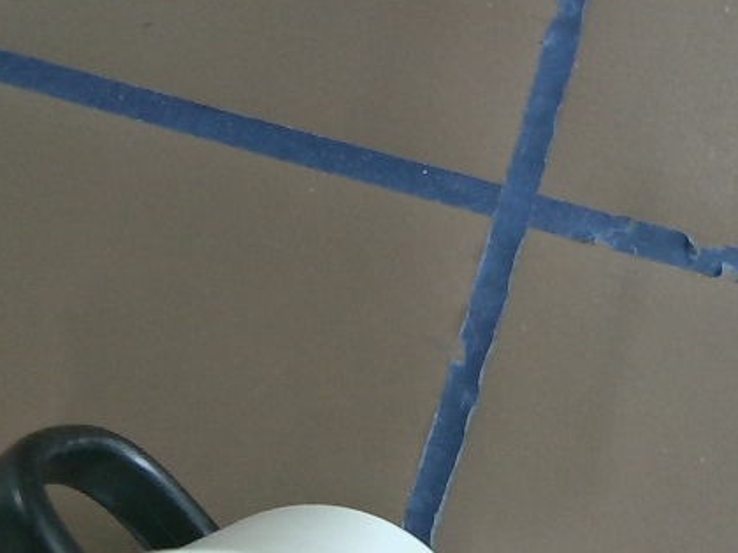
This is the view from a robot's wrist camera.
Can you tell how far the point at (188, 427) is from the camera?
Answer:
0.229m
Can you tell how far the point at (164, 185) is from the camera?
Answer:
0.244m
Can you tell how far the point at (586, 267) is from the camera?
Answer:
0.224m
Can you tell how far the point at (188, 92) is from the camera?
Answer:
0.249m
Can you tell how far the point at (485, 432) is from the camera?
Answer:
0.218m
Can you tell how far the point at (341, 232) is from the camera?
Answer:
0.235m
